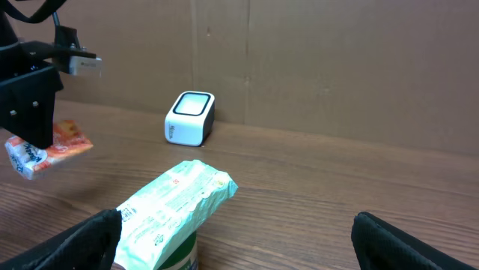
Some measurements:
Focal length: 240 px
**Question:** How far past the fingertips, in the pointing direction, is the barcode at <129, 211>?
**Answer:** about 82 mm

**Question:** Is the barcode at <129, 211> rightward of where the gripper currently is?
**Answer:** no

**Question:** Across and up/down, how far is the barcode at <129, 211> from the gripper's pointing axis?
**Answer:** 89 mm to the left; 69 mm down

